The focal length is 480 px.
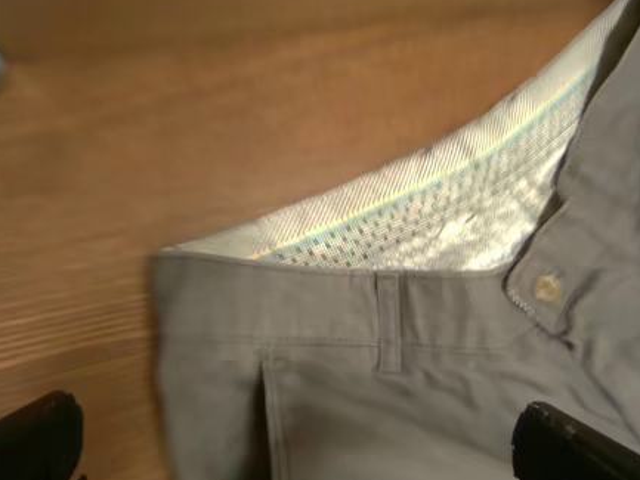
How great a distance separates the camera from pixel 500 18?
32.6 centimetres

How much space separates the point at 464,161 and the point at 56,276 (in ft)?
0.775

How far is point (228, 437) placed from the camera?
0.230 m

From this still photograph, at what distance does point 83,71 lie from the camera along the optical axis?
0.266m

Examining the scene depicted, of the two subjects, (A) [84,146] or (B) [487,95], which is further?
(B) [487,95]

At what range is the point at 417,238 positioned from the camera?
275mm

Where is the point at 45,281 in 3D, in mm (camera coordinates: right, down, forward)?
(-138, 21, 234)

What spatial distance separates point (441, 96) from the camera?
0.303 metres

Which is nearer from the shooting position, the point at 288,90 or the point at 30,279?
the point at 30,279

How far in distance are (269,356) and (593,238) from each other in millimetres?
207

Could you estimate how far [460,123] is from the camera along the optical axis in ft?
0.984

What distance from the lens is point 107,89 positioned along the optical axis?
26.6 centimetres

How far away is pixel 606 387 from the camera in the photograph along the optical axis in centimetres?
27.2

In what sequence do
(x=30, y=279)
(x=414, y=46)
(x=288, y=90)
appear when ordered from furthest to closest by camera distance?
(x=414, y=46), (x=288, y=90), (x=30, y=279)

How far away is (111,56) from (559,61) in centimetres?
28.3

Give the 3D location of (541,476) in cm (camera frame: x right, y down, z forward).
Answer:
(4.0, 4.3, 8.6)

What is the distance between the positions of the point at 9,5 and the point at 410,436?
0.294 m

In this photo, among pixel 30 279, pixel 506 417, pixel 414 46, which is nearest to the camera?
pixel 30 279

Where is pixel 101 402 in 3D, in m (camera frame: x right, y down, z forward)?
(-0.105, 0.078, 0.224)

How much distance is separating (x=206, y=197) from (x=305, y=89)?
0.089m

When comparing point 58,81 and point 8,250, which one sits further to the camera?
point 58,81

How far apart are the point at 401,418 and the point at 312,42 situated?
0.224m

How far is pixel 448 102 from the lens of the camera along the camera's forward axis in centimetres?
30.3
